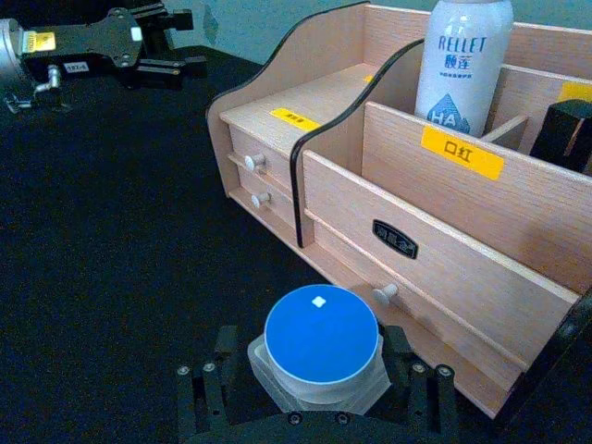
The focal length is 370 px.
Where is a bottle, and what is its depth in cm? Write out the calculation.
Pixel: (467, 41)
Edge pixels: (424, 48), (500, 70)
Span in the image = sqrt((500 - 424)^2 + (70 - 48)^2) = 79 px
True span: about 4.3 cm
Distance from the camera = focal length * true span / span in the image = 370 * 4.3 / 79 = 20.1 cm
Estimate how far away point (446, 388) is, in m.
0.129
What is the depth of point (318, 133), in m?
0.234
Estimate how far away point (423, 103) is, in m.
0.226
